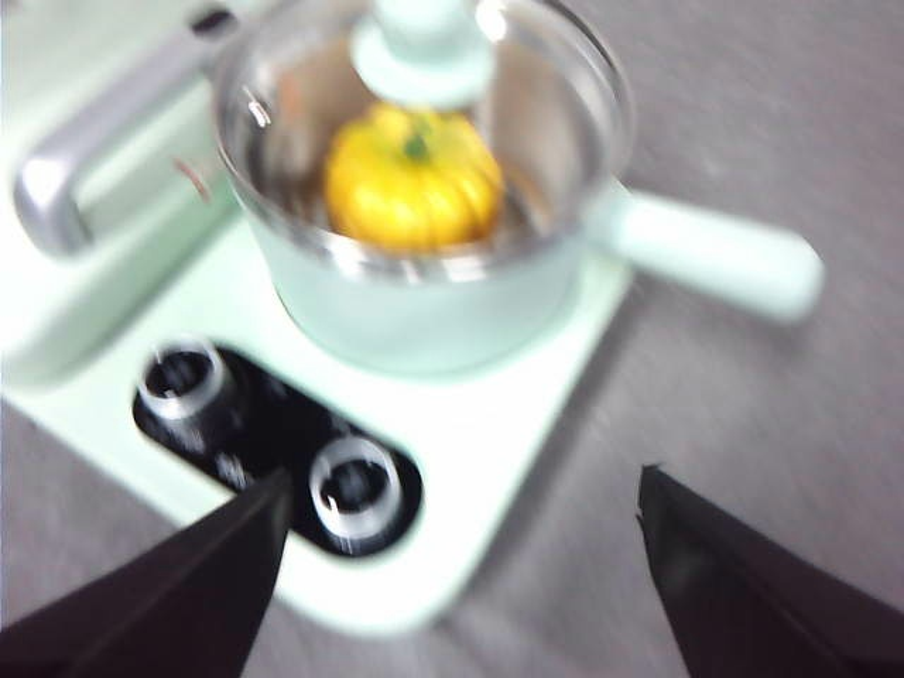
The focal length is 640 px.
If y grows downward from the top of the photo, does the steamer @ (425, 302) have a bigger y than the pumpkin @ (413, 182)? Yes
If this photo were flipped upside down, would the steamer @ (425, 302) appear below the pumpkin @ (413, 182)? No
